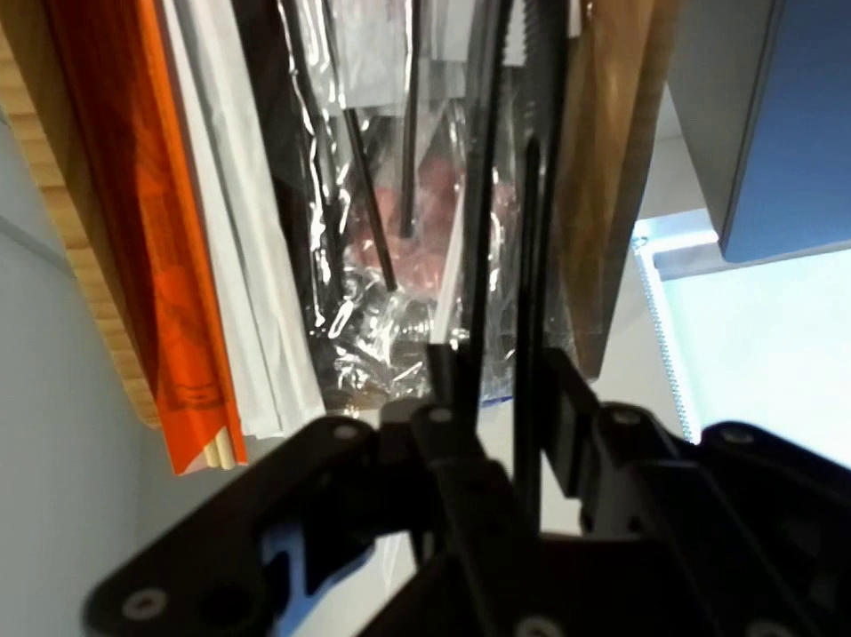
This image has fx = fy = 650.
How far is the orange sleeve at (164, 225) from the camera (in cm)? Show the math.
Real size ≈ 2.9 cm
Endpoints: (108, 238), (200, 218)
Size in pixels = √((200 - 108)² + (238 - 218)²) = 94 px
Depth = focal length · real size / size in pixels = 650 · 2.9 / 94 = 20.1 cm
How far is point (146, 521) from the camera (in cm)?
77.4
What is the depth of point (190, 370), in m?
0.224
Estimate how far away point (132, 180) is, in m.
0.192
